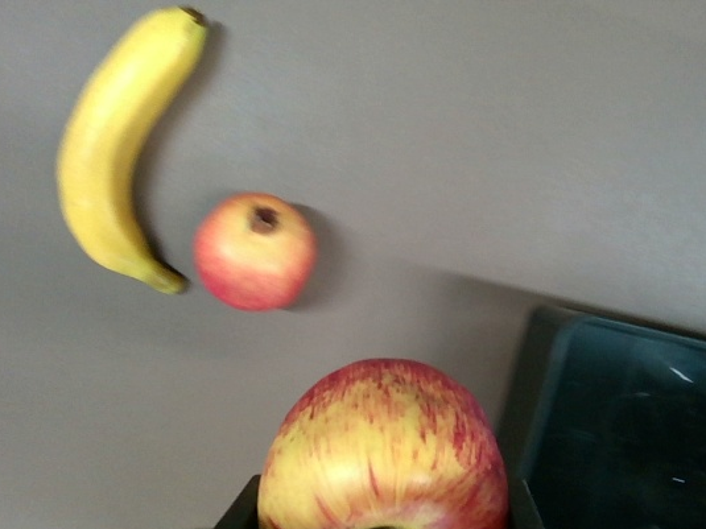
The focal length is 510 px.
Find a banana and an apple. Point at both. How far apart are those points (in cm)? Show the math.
Banana: at (132, 86), depth ≈ 32.4 cm
Apple: at (382, 497), depth ≈ 12.0 cm
Offset in the image plane ≈ 26.0 cm
Depth offset = 32.4 − 12.0 = 20.4 cm
Distance = √(offset in the image plane² + depth offset²) = √(26.0² + 20.4²) = 33.0 cm
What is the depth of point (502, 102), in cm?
36.0
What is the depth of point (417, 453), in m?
0.122
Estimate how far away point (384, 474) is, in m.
0.120
